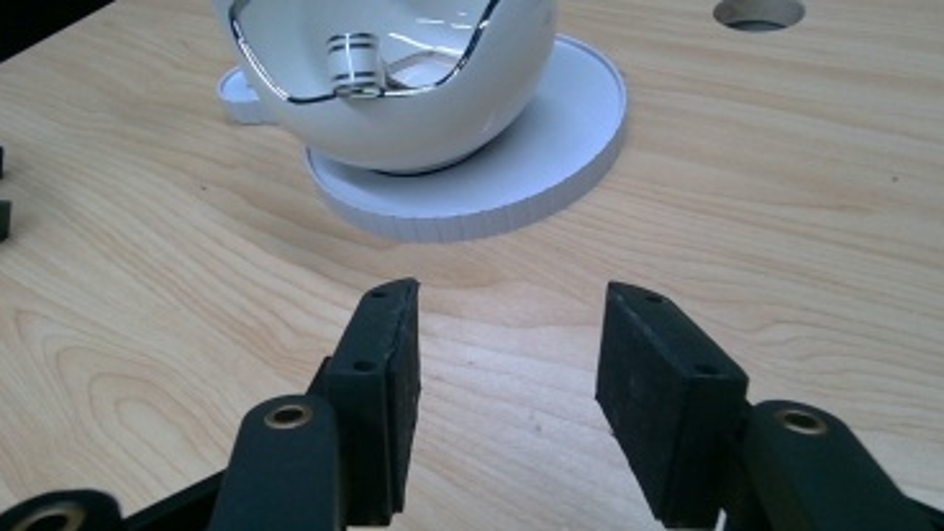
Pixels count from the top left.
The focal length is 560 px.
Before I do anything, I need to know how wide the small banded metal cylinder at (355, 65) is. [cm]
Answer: It's about 1.8 cm across.
